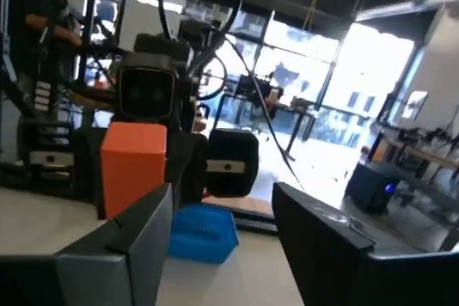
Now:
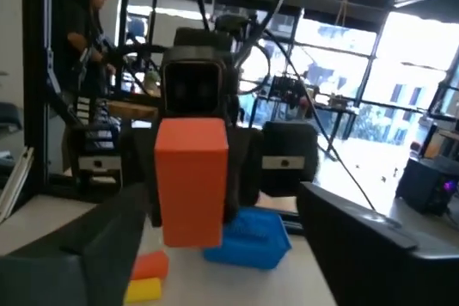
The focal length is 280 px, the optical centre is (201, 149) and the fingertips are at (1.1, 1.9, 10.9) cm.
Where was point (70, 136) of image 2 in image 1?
[22, 130]
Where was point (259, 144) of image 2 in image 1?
[204, 149]
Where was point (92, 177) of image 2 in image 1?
[44, 171]
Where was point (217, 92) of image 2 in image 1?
[170, 99]
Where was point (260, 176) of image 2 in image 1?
[204, 178]
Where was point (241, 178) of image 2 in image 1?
[184, 179]
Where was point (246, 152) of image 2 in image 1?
[190, 155]
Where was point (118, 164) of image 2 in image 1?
[70, 161]
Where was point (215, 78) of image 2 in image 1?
[169, 86]
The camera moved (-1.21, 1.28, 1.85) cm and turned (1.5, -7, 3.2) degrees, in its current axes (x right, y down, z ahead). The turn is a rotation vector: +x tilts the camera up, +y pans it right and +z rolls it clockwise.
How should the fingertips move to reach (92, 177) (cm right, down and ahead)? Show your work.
Match in image 1: (44, 171)
Lens distortion: small
Corrected for the turn = (44, 171) rotated by (-1.5, 7, -3.2) degrees = (87, 184)
Shift in y = 184 - 177 = 7 px, too small to triangulate
Depth by eye ~ 22.7 cm
Right of the camera = (x - centre x) * depth / focal length = (92 - 201) * 22.7 / 280 = -8.8 cm
Down from the camera = (y - centre y) * depth / focal length = (177 - 149) * 22.7 / 280 = 2.3 cm
From the fingertips = (right, down, depth) - fingertips = (-8.8, 2.3, 22.7) - (1.1, 1.9, 10.9) = (-9.9, 0.4, 11.8) cm
Between the fingers? no
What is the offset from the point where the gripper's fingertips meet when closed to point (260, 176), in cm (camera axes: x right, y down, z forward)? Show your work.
Match in image 1: (204, 178)
Lens distortion: small
Corrected for the turn = (204, 178) rotated by (-1.5, 7, -3.2) degrees = (240, 185)
Shift in x = 240 - 260 = -20 px
Pixels from centre = 240 - 201 = 39 px
Depth = (focal length * move right - pixels from centre * move ahead) / shift = (280 * (-1.21) - 39 * 1.85) / (-20) = (-338.8 - 72.15) / (-20) = -410.95 / (-20) = 20.5 cm
Right of the camera = (x - centre x) * depth / focal length = (260 - 201) * 20.5 / 280 = 4.3 cm
Down from the camera = (y - centre y) * depth / focal length = (176 - 149) * 20.5 / 280 = 2.0 cm
From the fingertips = (right, down, depth) - fingertips = (4.3, 2.0, 20.5) - (1.1, 1.9, 10.9) = (3.2, 0.1, 9.6) cm
Between the fingers? no
